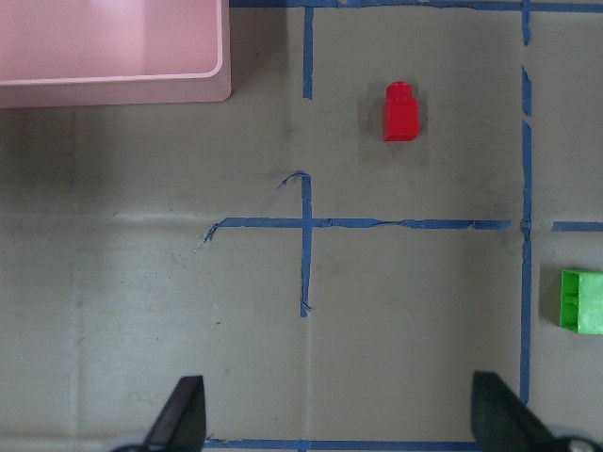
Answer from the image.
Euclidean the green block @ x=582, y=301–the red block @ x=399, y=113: 10.4 inches
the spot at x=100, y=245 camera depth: 18.7 inches
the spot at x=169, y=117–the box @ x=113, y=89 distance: 3.0 inches
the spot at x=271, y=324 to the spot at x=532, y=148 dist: 13.4 inches
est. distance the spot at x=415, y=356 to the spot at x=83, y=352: 14.1 inches
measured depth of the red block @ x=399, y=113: 17.5 inches
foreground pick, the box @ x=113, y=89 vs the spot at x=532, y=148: The box @ x=113, y=89
